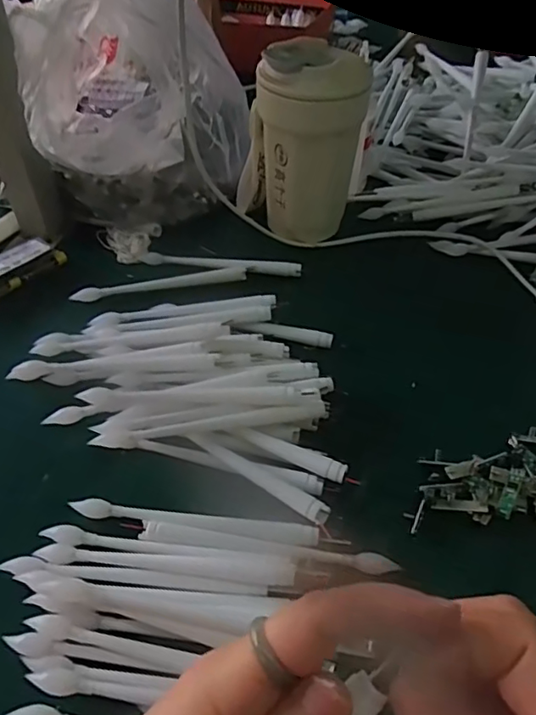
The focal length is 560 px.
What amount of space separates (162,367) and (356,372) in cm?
27.7

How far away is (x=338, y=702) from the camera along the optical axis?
15.3 centimetres

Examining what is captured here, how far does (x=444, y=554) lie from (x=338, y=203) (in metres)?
0.31

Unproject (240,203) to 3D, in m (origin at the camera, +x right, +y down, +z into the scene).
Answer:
(-0.027, -0.149, 0.537)

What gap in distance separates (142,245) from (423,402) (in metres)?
0.32

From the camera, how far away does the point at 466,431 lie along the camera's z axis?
55.2cm

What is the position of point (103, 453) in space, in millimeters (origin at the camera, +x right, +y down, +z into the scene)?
(-107, 62, 362)

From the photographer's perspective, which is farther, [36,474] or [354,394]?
[354,394]

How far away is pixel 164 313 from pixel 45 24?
0.713 ft

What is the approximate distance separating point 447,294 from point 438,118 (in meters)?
0.20

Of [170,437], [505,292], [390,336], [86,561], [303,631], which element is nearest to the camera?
[303,631]

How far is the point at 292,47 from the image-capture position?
17.33 inches

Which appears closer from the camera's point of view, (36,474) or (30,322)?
(36,474)

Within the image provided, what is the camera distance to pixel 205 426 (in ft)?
1.16

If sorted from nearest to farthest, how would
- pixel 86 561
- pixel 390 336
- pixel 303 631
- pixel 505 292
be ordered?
1. pixel 303 631
2. pixel 86 561
3. pixel 505 292
4. pixel 390 336

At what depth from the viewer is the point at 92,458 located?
36.0 centimetres

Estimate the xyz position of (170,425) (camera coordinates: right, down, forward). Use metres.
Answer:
(-0.061, 0.043, 0.351)

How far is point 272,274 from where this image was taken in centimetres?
48.1

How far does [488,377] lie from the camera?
54.7 centimetres

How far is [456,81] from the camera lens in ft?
2.09

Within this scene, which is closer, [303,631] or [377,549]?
[303,631]

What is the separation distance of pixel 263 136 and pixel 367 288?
0.20 metres

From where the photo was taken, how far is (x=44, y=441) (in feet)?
1.19
